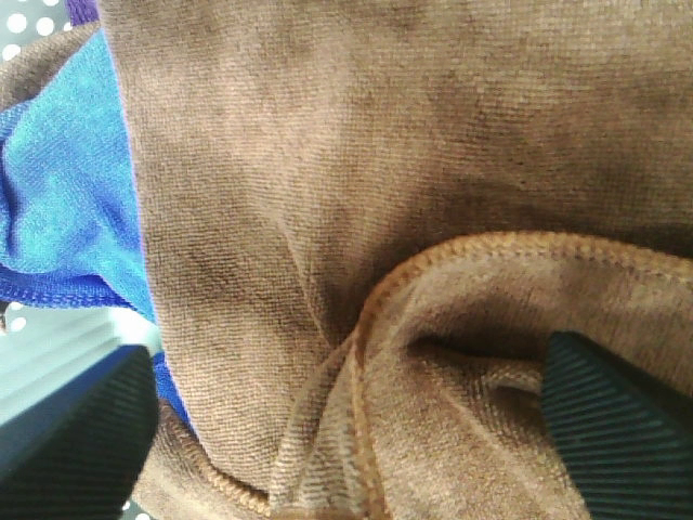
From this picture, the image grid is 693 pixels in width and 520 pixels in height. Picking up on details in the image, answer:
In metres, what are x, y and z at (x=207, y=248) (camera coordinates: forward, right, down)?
(0.163, -0.042, 0.004)

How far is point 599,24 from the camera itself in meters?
0.107

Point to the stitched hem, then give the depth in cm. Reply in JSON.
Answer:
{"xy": [519, 248], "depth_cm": 12.2}

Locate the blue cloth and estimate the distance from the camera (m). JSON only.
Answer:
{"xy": [55, 184], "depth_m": 0.177}

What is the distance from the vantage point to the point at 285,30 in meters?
0.139

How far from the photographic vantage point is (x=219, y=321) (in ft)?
0.535

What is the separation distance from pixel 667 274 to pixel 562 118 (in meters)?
0.042

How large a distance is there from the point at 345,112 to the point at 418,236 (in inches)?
1.44

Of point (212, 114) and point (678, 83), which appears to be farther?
point (212, 114)

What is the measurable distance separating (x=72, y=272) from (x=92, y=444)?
0.132 m

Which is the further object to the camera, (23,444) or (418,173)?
(418,173)

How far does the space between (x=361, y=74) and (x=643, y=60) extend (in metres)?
0.061

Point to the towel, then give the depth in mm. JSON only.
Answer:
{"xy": [326, 161], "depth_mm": 141}

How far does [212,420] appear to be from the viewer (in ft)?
0.537

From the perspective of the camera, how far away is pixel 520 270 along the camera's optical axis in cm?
12.7

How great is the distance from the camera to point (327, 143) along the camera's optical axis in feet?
0.458

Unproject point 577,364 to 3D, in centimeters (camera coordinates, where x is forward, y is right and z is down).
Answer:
(10.5, 4.5, 2.5)

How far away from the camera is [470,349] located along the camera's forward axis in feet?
0.459

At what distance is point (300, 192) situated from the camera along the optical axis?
145 millimetres

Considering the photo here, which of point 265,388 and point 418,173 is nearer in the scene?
point 418,173
